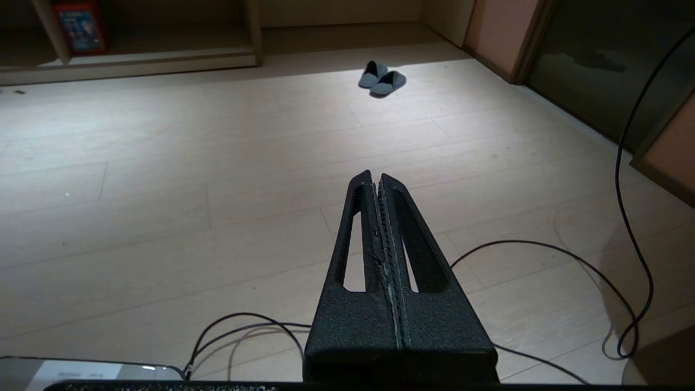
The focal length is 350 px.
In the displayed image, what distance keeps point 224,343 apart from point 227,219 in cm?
37.2

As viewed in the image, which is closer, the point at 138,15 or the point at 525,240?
the point at 525,240

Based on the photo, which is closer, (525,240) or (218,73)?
(525,240)

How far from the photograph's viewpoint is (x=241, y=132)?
1330 millimetres

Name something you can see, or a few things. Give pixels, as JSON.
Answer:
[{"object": "cable", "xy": [545, 245]}]

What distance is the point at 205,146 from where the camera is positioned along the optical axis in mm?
1244

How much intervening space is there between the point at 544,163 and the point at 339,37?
142.4cm

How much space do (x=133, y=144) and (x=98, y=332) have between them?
0.72m

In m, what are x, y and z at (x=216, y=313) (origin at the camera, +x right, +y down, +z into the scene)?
(-0.303, 0.267, 0.787)

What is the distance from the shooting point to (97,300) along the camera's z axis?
791 millimetres

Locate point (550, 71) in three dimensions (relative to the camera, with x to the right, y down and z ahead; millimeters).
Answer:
(949, -589, 1650)

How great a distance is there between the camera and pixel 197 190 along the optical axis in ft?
3.55

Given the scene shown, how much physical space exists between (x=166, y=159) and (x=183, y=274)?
49.4 centimetres

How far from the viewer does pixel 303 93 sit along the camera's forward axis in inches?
62.76

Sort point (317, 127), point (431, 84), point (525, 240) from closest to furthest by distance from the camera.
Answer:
point (525, 240), point (317, 127), point (431, 84)

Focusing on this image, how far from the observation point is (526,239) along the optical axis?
101.9cm

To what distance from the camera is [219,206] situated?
1037 millimetres

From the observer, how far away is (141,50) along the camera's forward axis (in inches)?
64.37
